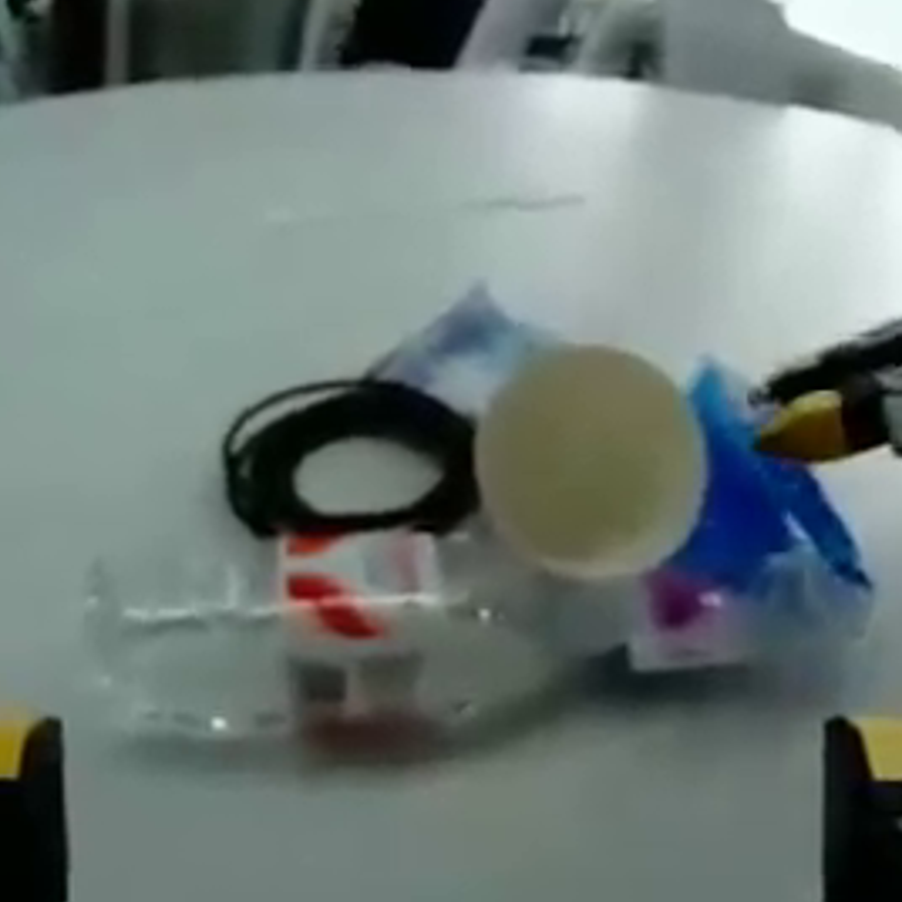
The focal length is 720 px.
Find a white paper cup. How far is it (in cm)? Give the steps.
Position in the image: (594, 462)
Edge pixels: (590, 348), (590, 580)
Span in pixels = 580 - 348 = 232 px
Physical span: about 6.9 cm
Distance from the camera = focal length * physical span / span in pixels = 720 * 6.9 / 232 = 21.4 cm
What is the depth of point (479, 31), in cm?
179.9
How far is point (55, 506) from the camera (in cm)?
27.7
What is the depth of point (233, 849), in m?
0.179
